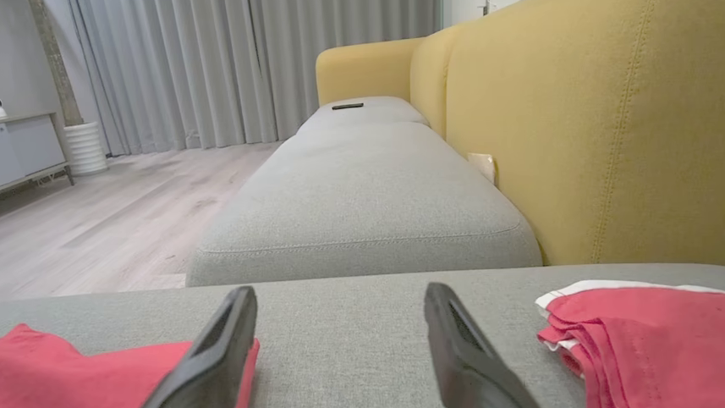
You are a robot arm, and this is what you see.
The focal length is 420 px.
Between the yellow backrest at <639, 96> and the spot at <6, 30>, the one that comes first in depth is the yellow backrest at <639, 96>.
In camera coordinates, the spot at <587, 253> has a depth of 58.4 cm.
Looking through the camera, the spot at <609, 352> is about 22.1 cm away.
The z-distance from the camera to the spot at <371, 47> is 286.7 cm.
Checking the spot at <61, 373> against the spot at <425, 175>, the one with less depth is the spot at <61, 373>.
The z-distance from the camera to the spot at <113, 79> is 366.4 cm.
